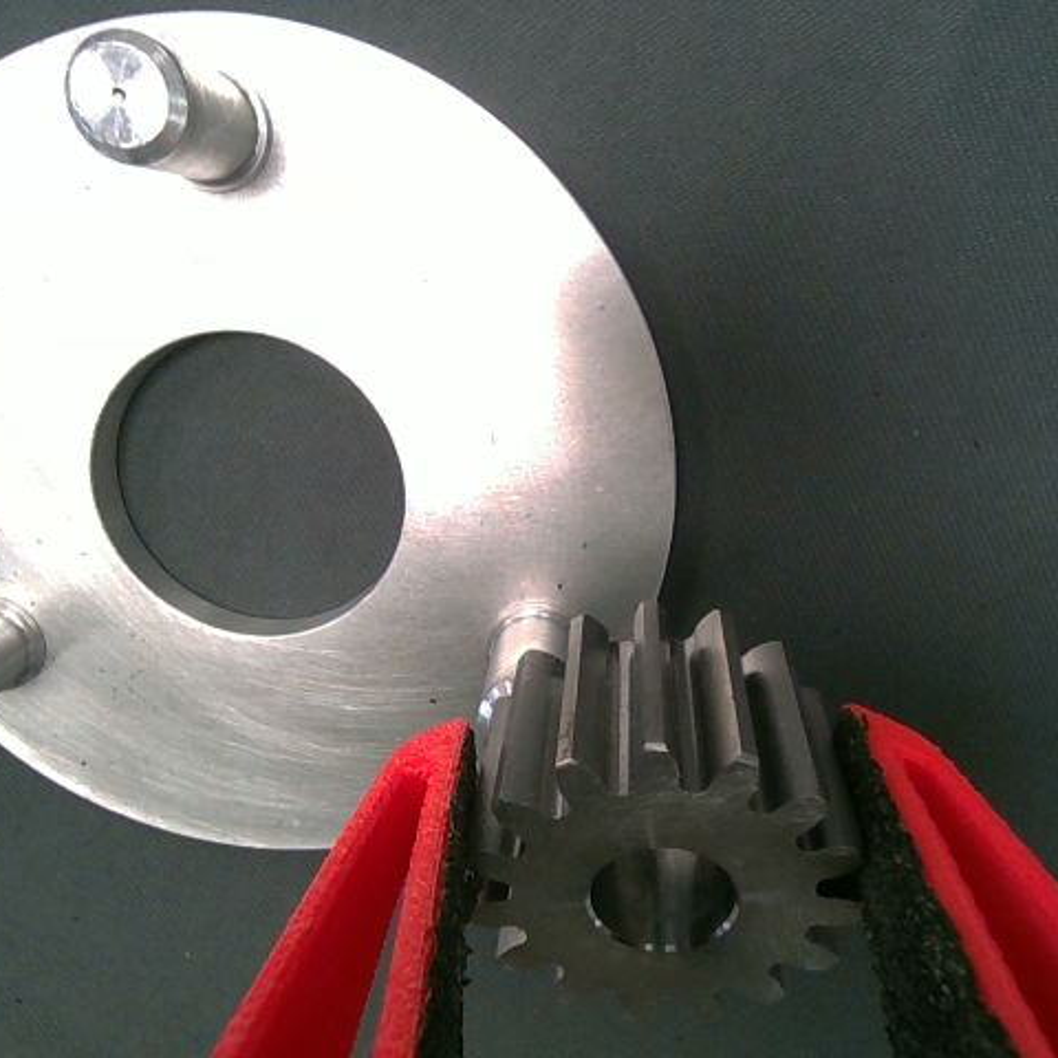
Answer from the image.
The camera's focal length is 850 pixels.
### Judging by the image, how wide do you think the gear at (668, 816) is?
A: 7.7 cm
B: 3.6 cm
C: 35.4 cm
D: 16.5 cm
B

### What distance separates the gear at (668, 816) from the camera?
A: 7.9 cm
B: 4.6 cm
A

